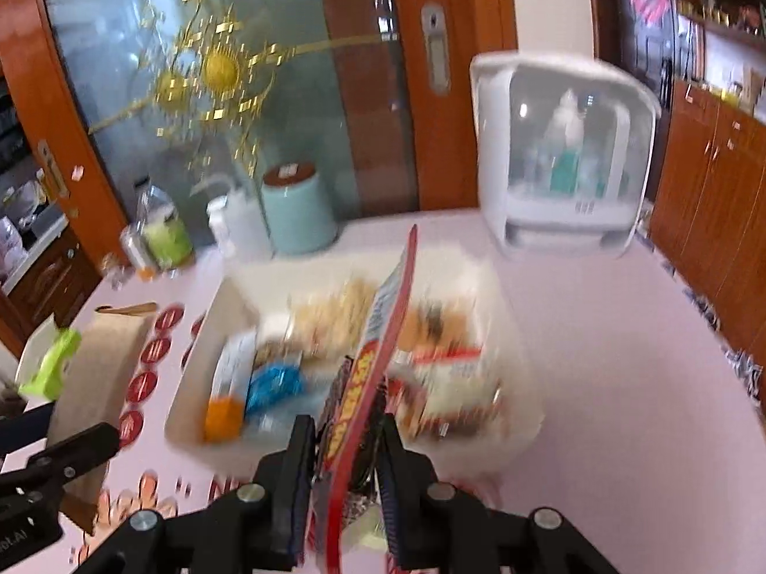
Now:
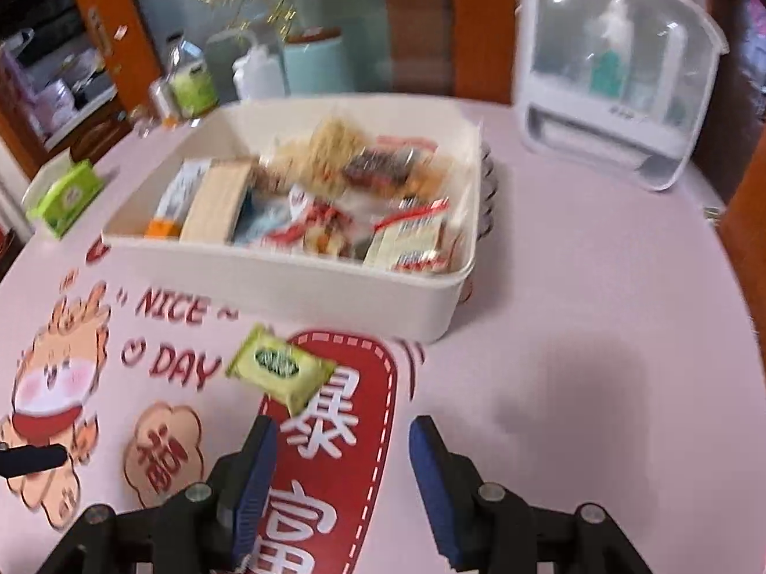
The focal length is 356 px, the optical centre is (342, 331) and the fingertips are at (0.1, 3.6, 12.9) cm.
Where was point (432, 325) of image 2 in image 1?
[512, 460]
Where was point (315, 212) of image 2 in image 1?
[384, 389]
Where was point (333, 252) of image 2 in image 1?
[417, 425]
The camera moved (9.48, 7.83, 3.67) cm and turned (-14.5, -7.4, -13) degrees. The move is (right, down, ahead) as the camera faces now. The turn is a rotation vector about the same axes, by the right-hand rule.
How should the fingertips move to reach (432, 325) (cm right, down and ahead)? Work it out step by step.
In image 1: (512, 460)
Lens distortion: too large to triangulate
Depth by eye ≈ 23.1 cm
Right of the camera = (x − centre x) × depth ÷ focal length = (432 − 342) × 23.1 ÷ 356 = 5.8 cm
Down from the camera = (y − centre y) × depth ÷ focal length = (325 − 331) × 23.1 ÷ 356 = -0.4 cm
Offset = (right, down, depth) − fingertips = (5.8, -0.4, 23.1) − (0.1, 3.6, 12.9) = (5.7, -4.0, 10.2) cm
If I closed now, would that point be between the fingertips? no
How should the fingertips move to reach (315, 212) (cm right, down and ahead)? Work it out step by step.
In image 1: (384, 389)
Lens distortion: small
With the camera's turn undone = (384, 389) rotated by (14.5, 7.4, 13) degrees = (426, 313)
Shift in x = 426 − 315 = 111 px
Pixels from centre = 426 − 342 = 84 px
Depth = (focal length × move right − pixels from centre × move ahead) ÷ shift = (356 × 9.48 − 84 × 3.67) ÷ 111 = (3374.88 − 308.28) ÷ 111 = 3066.6 ÷ 111 = 27.6 cm
Right of the camera ≈ -2.3 cm
Down from the camera ≈ -9.6 cm
Offset = (right, down, depth) − fingertips = (-2.3, -9.6, 27.6) − (0.1, 3.6, 12.9) = (-2.4, -13.2, 14.7) cm
If I closed now, would that point be between the fingertips? no
